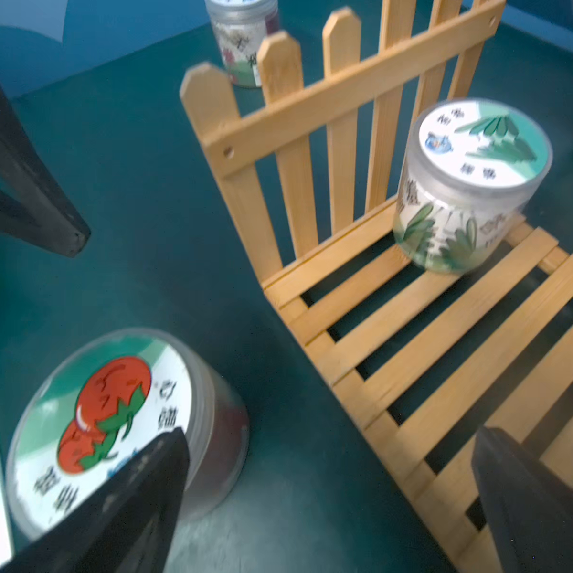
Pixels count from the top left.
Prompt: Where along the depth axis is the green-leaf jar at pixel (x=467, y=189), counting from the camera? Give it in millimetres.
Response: 188 millimetres from the camera.

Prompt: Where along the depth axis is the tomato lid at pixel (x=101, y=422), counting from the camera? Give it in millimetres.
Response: 139 millimetres from the camera.

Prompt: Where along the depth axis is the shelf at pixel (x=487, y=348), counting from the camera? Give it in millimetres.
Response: 227 millimetres from the camera.

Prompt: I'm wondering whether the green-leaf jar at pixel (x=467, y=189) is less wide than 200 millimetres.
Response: yes

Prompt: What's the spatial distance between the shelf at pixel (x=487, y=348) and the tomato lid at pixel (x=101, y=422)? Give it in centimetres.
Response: About 23.0 centimetres, straight-line.

